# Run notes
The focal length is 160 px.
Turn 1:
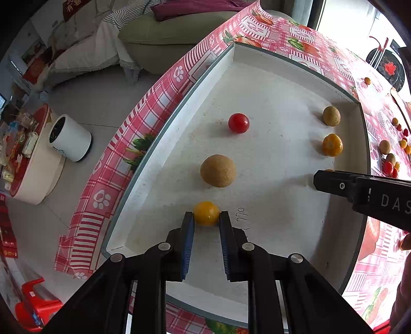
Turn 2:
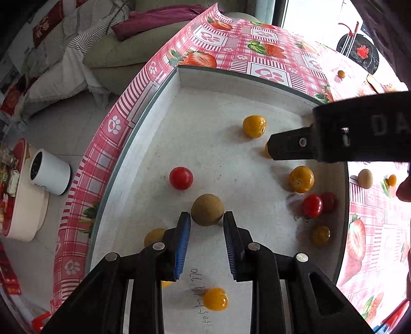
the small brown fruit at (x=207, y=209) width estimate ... 25 mm.
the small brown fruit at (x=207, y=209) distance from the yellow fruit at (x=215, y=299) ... 73 mm.
